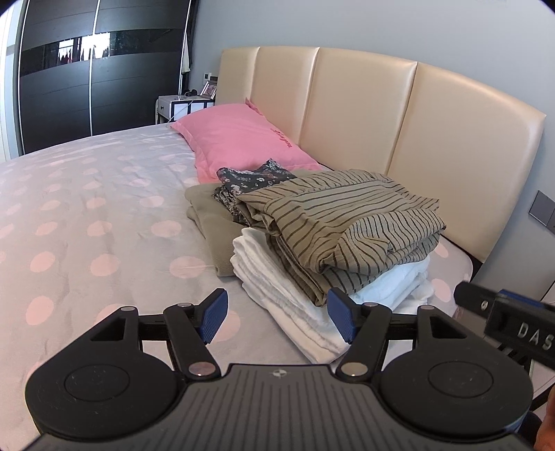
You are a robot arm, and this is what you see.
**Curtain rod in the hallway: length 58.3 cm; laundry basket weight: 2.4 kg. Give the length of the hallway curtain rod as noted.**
58.3 cm

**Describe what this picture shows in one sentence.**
A black gripper reaches over a bed with a pale patterned mattress, where pillows and folded fabric are piled against a cream padded headboard.

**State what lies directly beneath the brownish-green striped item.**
White fabric lies beneath the striped item.

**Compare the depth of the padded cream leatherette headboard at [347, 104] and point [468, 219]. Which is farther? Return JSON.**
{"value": "padded cream leatherette headboard at [347, 104]"}

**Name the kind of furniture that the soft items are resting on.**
A bed with a bare mattress

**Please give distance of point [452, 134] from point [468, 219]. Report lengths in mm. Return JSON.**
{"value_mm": 271}

